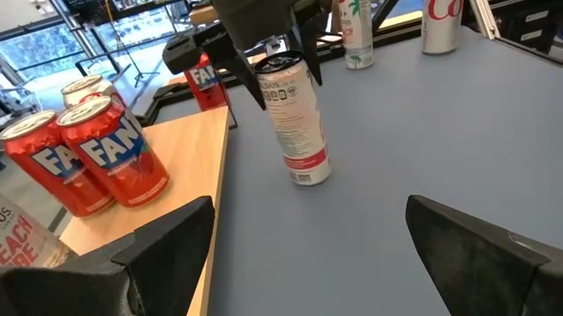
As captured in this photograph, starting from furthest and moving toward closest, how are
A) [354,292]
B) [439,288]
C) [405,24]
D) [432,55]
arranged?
1. [405,24]
2. [432,55]
3. [354,292]
4. [439,288]

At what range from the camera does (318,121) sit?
336mm

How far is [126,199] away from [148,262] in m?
0.315

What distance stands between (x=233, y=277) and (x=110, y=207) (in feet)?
0.628

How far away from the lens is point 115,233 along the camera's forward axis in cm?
33.1

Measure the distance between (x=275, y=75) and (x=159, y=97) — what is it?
0.591 meters

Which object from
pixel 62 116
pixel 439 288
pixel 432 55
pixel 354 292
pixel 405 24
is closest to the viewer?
pixel 439 288

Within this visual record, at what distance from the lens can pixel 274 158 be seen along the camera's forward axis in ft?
1.520

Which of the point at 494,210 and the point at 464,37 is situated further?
the point at 464,37

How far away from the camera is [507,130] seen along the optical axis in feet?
1.285

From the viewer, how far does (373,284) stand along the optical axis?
0.264 m

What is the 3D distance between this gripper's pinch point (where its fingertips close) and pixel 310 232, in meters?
0.231

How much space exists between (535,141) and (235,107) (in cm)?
54.5

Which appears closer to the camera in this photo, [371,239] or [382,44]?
[371,239]

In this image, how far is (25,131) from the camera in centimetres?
28.7

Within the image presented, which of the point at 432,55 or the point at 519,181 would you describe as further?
the point at 432,55

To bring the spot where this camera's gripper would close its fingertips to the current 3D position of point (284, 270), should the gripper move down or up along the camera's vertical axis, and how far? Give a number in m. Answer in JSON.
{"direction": "down", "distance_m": 0.095}

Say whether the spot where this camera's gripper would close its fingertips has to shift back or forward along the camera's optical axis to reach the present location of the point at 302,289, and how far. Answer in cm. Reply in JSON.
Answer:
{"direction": "forward", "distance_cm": 16.7}

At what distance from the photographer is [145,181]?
1.109ft

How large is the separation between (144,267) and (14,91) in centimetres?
441.4

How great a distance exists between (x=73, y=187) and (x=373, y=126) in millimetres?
425

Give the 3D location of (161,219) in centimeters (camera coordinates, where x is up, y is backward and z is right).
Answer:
(-1.7, -8.4, -3.6)

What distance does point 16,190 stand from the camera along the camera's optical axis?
2109 mm

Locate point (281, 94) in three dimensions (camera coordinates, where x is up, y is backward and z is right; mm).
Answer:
(71, -296, -3)

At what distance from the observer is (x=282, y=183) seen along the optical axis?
0.412 metres

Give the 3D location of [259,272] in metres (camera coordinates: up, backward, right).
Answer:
(-0.118, -0.303, -0.027)

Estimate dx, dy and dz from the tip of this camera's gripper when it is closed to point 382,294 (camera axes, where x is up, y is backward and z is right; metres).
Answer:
(-0.100, -0.145, 0.078)
